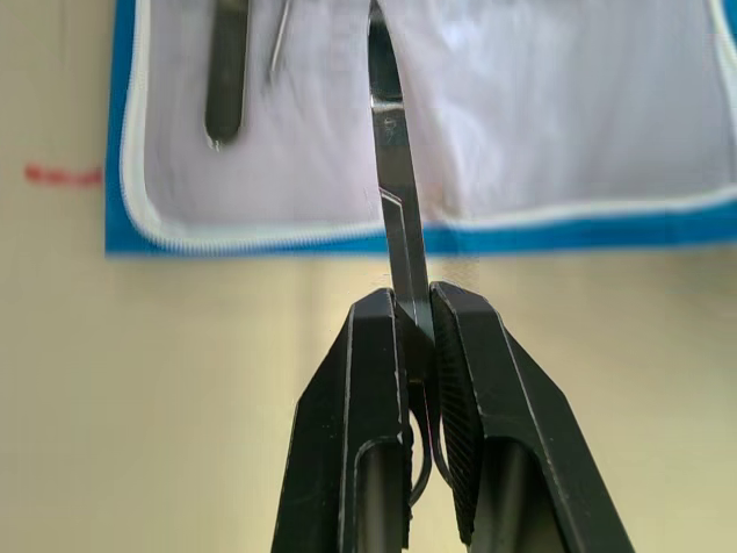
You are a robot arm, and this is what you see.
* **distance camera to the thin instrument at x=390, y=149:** 114 mm
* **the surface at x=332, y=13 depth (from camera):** 130 mm
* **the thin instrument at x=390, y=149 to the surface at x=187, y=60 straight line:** 67 mm
